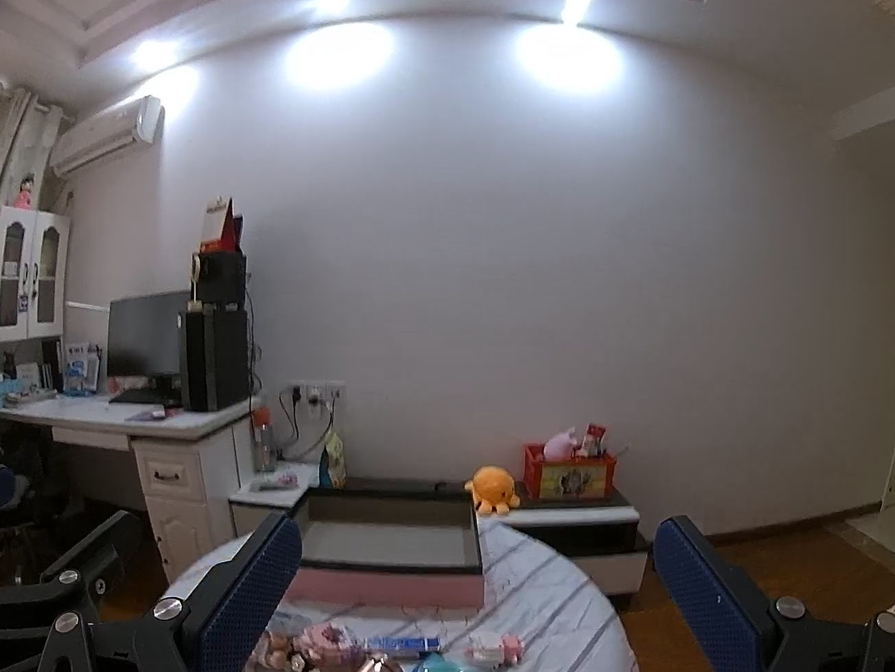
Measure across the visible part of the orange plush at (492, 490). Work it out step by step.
Real span ≈ 17.9 cm
Opposite edges: (481, 468), (504, 513)
Span in pixels = √((504 − 481)² + (513 − 468)²) = 51 px
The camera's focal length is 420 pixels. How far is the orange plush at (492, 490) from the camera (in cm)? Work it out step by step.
Distance = focal length × real span / span in pixels = 420 × 17.9 / 51 = 147.4 cm
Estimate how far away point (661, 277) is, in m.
1.64
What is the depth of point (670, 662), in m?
1.09
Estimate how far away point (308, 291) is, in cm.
157.6
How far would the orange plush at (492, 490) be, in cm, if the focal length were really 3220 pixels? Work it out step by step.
Distance = focal length × real span / span in pixels = 3220 × 17.9 / 51 = 1130.2 cm
